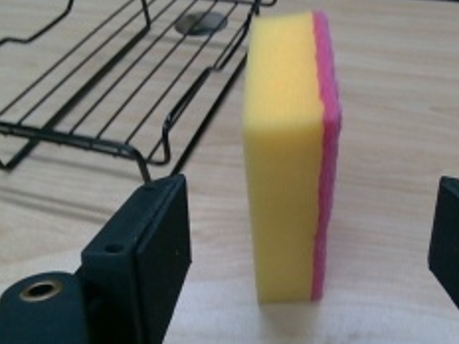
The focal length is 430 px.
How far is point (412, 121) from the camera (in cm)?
29.3
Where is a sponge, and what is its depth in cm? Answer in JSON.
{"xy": [293, 109], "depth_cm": 12.7}
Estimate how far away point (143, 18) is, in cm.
40.4
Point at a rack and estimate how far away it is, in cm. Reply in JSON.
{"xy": [115, 87], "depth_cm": 33.0}
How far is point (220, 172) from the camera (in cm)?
26.3
